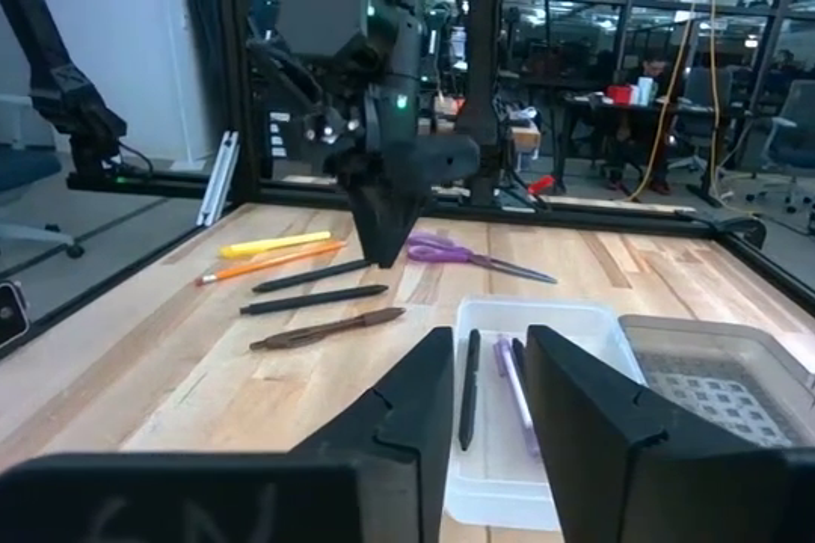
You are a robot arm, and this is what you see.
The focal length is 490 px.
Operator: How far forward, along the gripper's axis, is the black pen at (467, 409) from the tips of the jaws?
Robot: around 18.6 centimetres
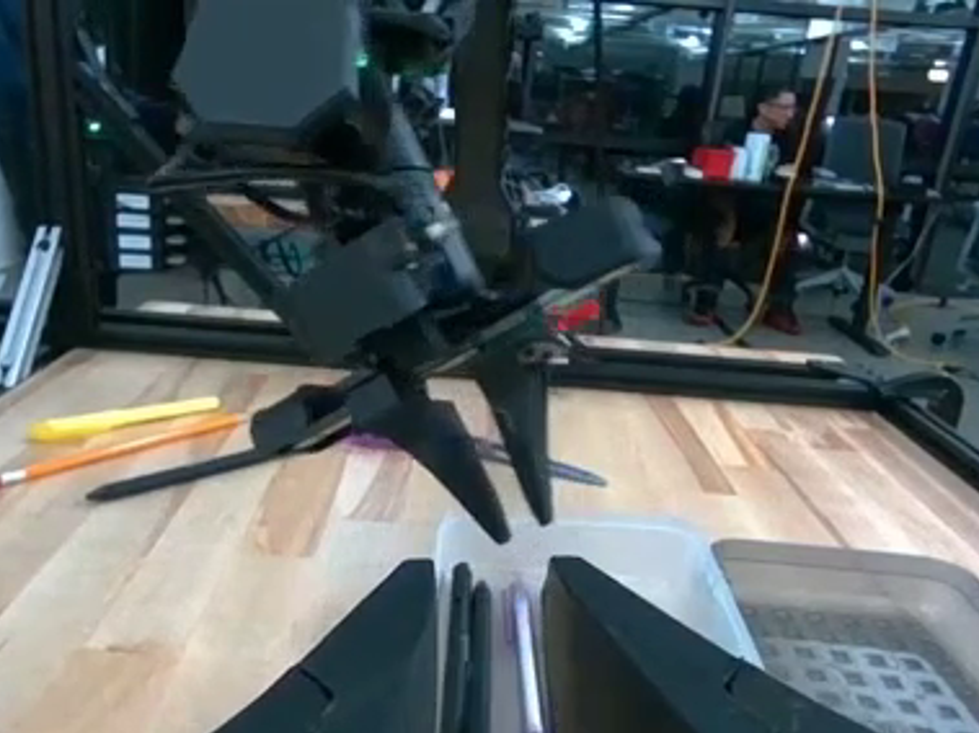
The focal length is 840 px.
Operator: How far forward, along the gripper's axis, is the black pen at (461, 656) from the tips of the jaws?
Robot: around 21.8 centimetres
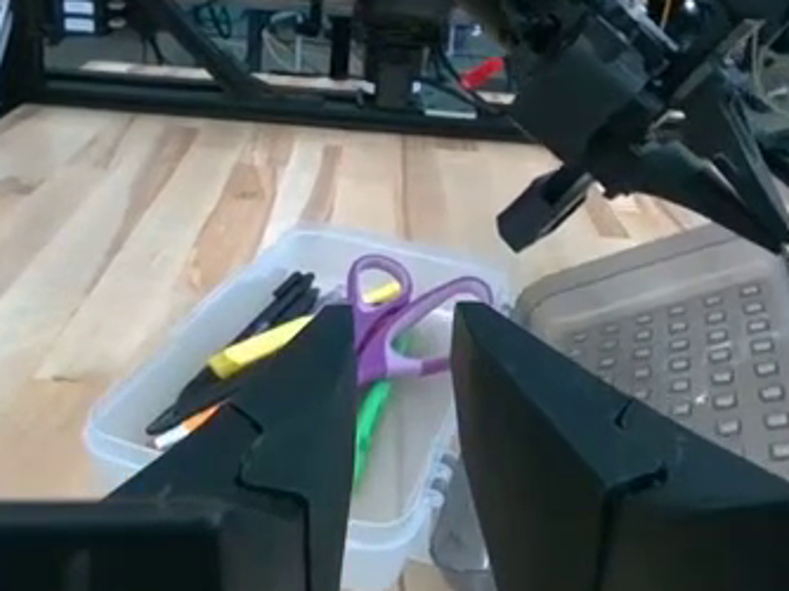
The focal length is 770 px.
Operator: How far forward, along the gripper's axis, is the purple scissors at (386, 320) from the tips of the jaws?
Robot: around 24.9 centimetres
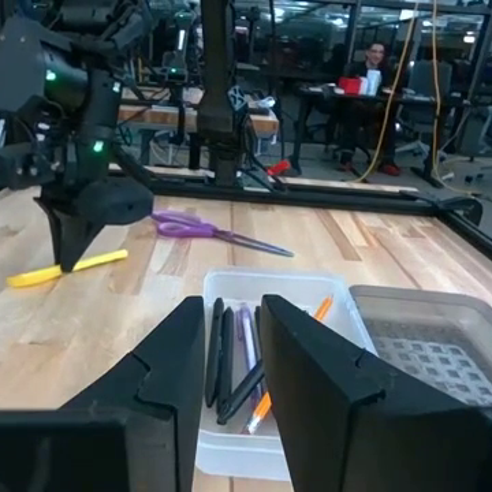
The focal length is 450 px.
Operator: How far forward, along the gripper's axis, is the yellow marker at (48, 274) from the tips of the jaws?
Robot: around 33.9 centimetres
